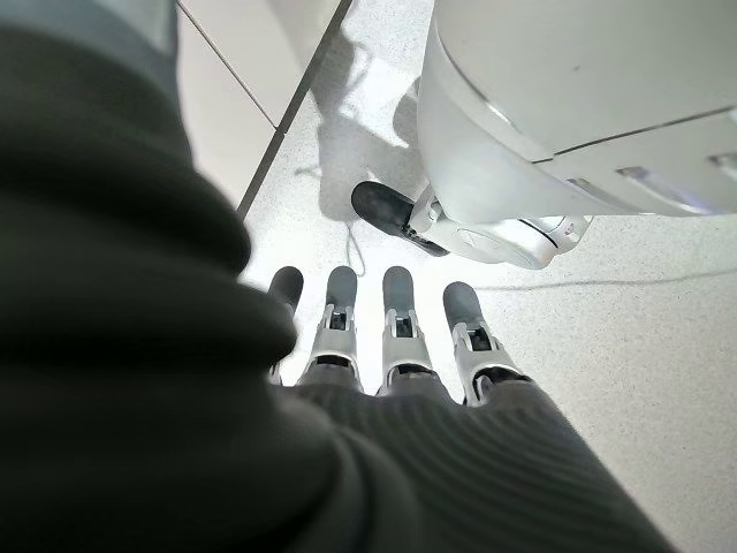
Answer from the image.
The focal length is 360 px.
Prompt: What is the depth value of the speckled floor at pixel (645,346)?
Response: 58.8cm

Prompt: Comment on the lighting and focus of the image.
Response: The middle of the scene is brightly lit and overexposed, while the dark foreground at left is blurry.

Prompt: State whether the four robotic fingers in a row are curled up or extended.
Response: Extended

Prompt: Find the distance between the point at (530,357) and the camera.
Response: 57.7cm

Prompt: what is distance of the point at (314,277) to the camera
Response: 58.4cm

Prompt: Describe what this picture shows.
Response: A robotic hand with dark-tipped, silver-jointed fingers is seen from the wrist above a pale speckled surface, with a dark ribbed sleeve-like part in the foreground at left.

